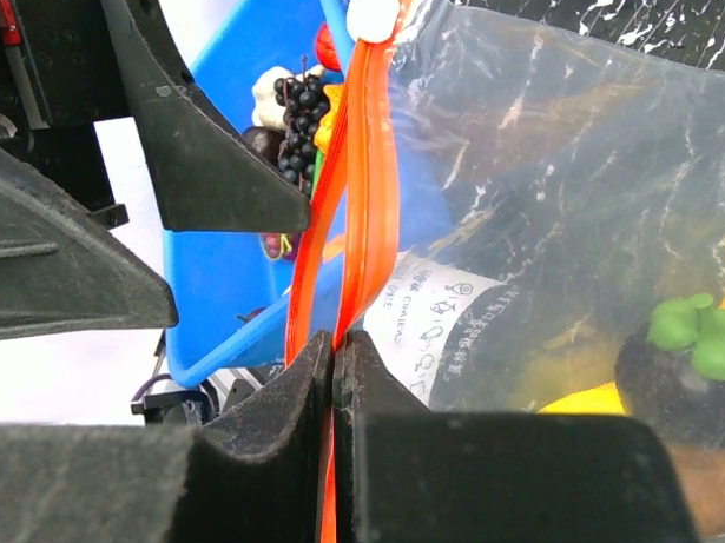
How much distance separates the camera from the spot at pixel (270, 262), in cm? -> 61.4 cm.
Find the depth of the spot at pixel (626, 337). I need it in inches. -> 13.1 in.
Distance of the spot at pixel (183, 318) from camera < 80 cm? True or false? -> True.
